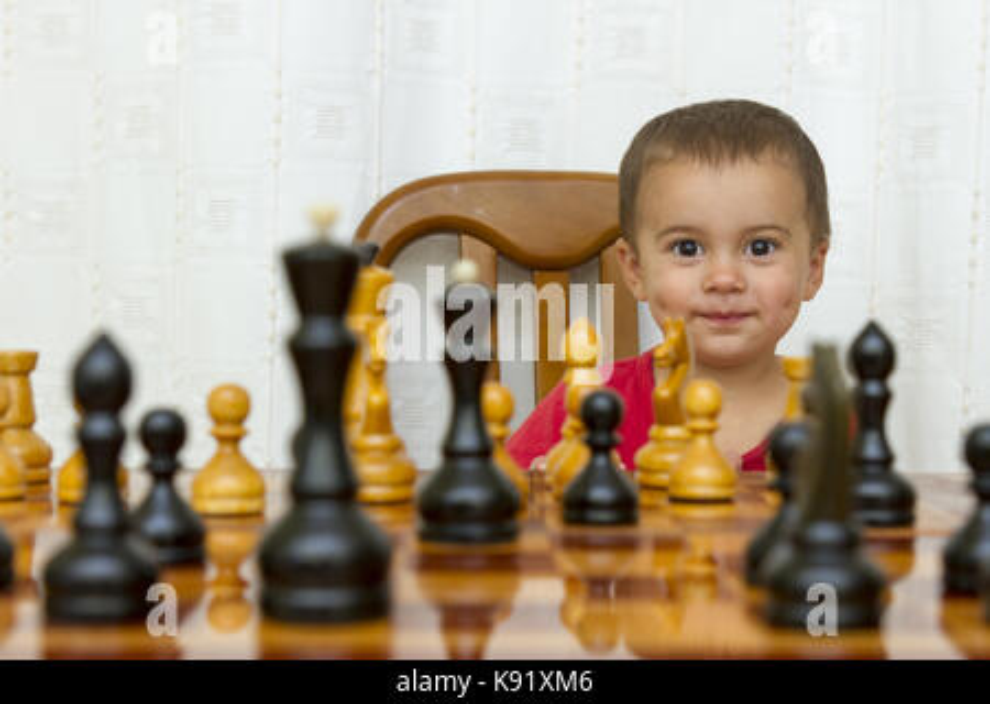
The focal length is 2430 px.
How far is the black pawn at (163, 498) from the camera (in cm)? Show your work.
Edge pixels: (148, 410), (176, 567)
Real size ≈ 5.0 cm
Apparent size = √((176 - 148)² + (567 - 410)²) = 159 px
Distance from the camera = focal length · real size / apparent size = 2430 · 5.0 / 159 = 76.4 cm
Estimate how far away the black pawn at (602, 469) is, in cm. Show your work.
Edge pixels: (600, 389), (600, 525)
Real size ≈ 4.7 cm
Apparent size = 525 - 389 = 136 px
Distance from the camera = focal length · real size / apparent size = 2430 · 4.7 / 136 = 84.0 cm
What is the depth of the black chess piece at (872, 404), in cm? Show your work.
Edge pixels: (876, 322), (884, 527)
Real size ≈ 7.1 cm
Apparent size = √((884 - 876)² + (527 - 322)²) = 205 px
Distance from the camera = focal length · real size / apparent size = 2430 · 7.1 / 205 = 84.2 cm
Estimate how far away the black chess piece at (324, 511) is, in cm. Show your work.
Edge pixels: (326, 241), (324, 622)
Real size ≈ 11.0 cm
Apparent size = √((326 - 324)² + (622 - 241)²) = 381 px
Distance from the camera = focal length · real size / apparent size = 2430 · 11.0 / 381 = 70.2 cm
